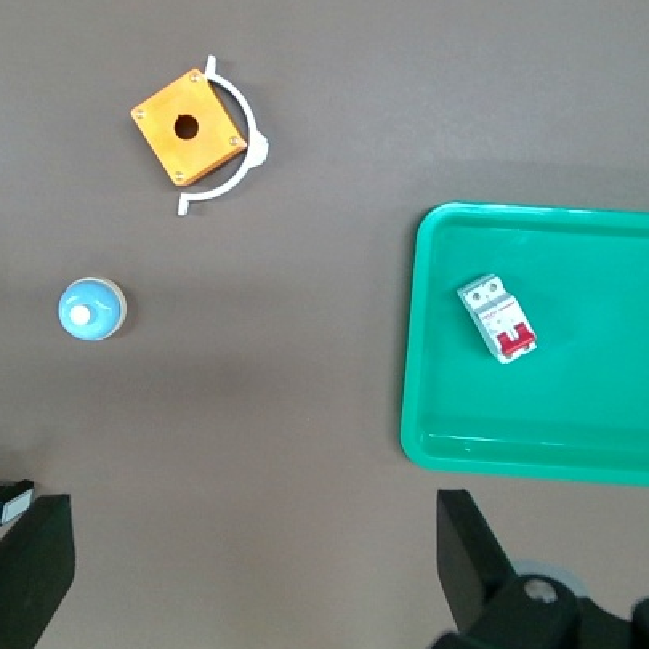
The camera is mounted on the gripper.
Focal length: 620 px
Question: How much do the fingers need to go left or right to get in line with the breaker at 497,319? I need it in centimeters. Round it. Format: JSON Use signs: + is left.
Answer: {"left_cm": -19}

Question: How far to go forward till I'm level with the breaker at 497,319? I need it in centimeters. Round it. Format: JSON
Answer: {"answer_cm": 39}

